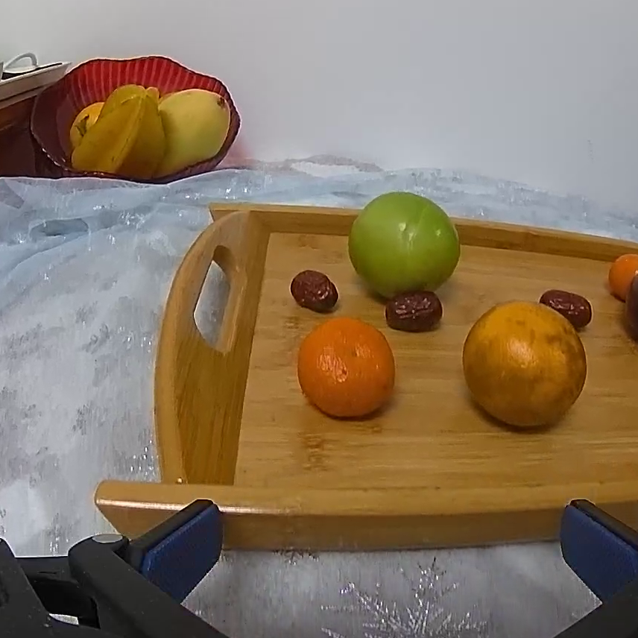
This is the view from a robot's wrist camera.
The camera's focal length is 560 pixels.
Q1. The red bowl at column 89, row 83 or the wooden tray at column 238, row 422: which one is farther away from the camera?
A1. The red bowl.

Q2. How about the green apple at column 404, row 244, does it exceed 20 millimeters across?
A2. Yep.

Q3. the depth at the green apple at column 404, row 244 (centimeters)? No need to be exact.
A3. 28 centimeters.

